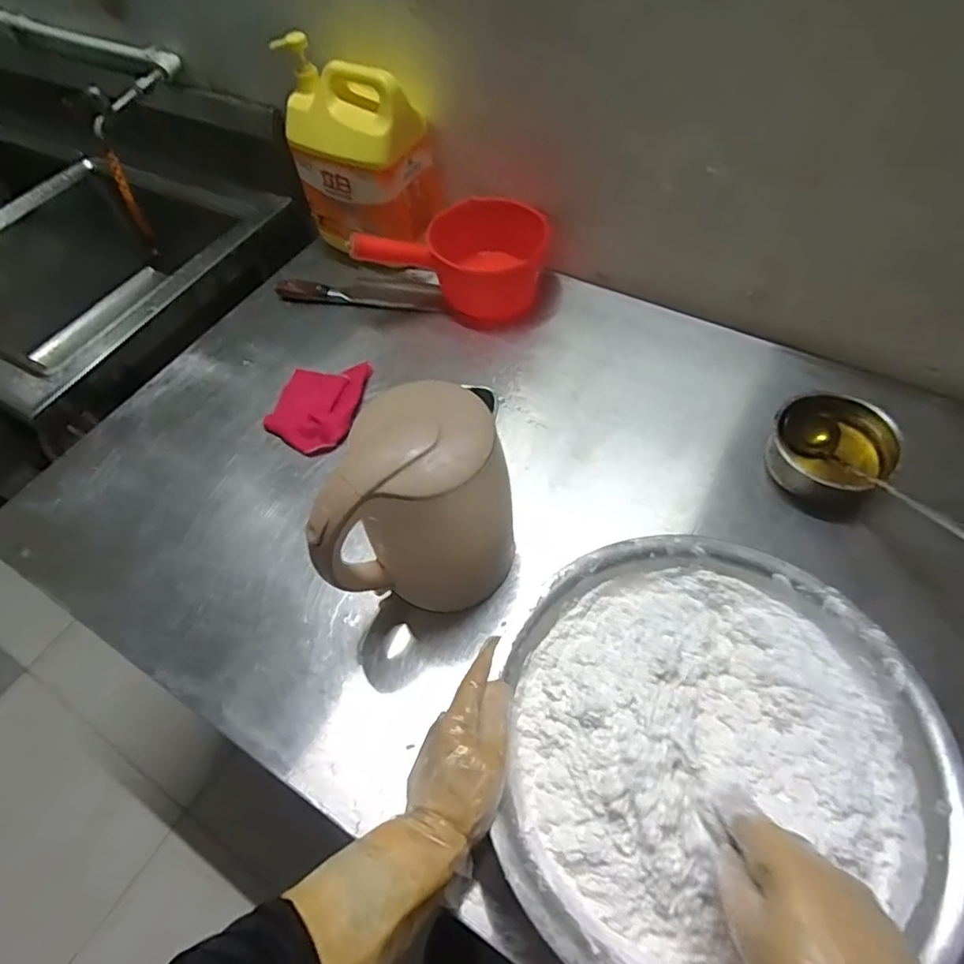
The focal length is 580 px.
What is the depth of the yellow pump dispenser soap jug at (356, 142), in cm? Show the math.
Opposite edges: (292, 31), (348, 254)
Actual size ≈ 35.0 cm
Apparent size = √((348 - 292)² + (254 - 31)²) = 230 px
Depth = focal length · actual size / apparent size = 580 · 35.0 / 230 = 88.3 cm
